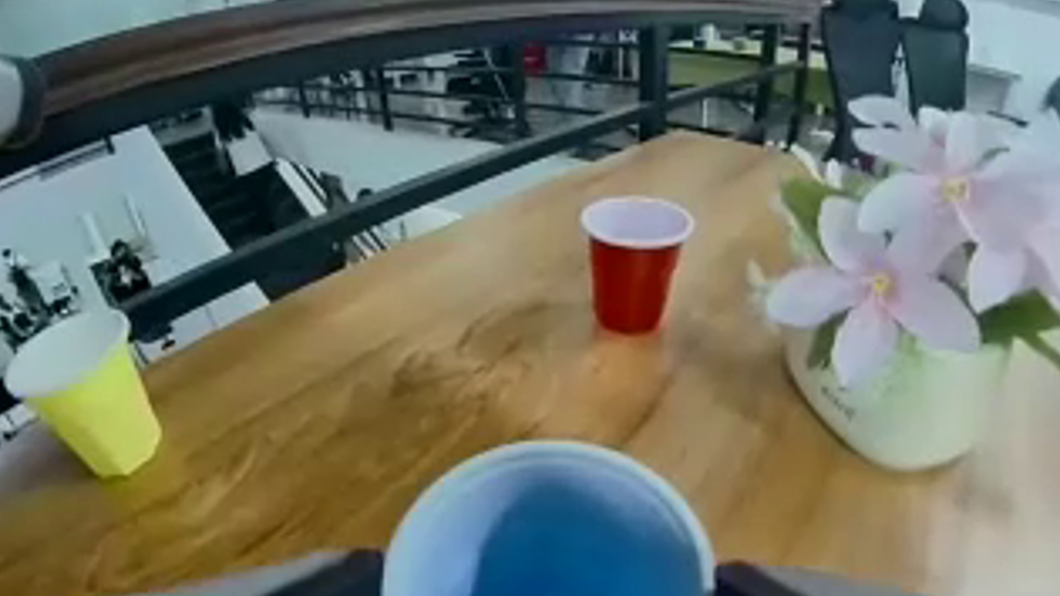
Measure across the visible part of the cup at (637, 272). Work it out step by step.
Real size ≈ 9.8 cm
Endpoints: (637, 196), (637, 331)
Size in the image = 331 - 196 = 135 px
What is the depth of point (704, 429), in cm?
28.6
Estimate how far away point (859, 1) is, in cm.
146.4
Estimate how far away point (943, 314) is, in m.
0.158
